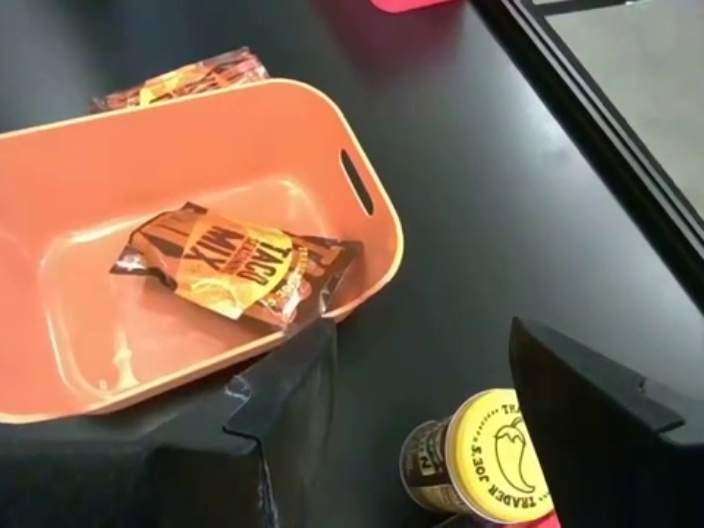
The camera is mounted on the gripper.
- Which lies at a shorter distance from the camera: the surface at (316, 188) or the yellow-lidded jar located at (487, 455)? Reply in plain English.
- The yellow-lidded jar located at (487, 455), I think.
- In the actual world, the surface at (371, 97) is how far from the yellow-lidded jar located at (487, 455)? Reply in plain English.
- I'd say 30.7 cm.
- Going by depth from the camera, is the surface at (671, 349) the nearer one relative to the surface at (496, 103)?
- yep
